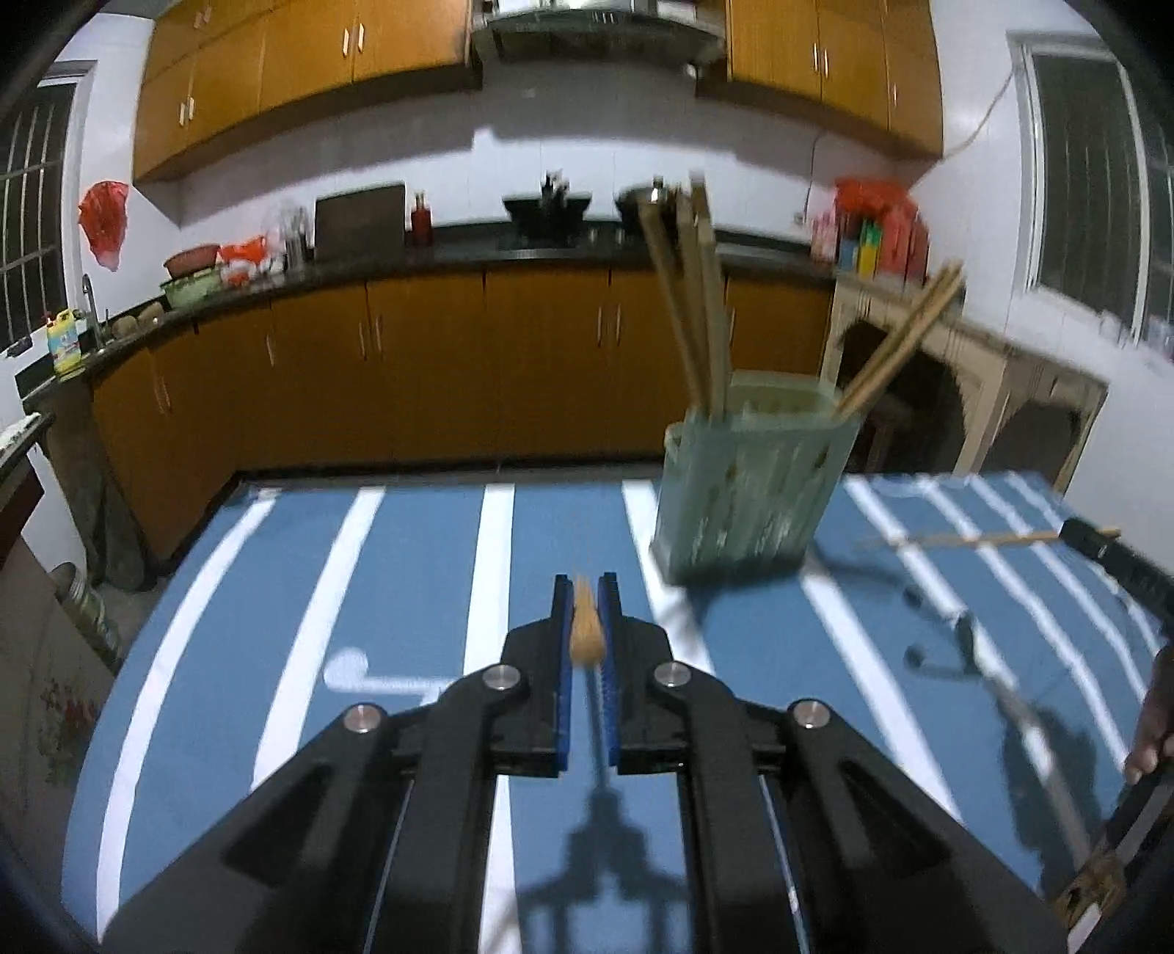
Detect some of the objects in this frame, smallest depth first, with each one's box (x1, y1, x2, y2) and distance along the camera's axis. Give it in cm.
1. green plastic basket: [652, 371, 861, 584], 29.2 cm
2. red plastic bag: [219, 235, 267, 266], 142.3 cm
3. red plastic bag: [835, 178, 918, 221], 144.0 cm
4. red sauce bottle: [410, 192, 433, 247], 153.5 cm

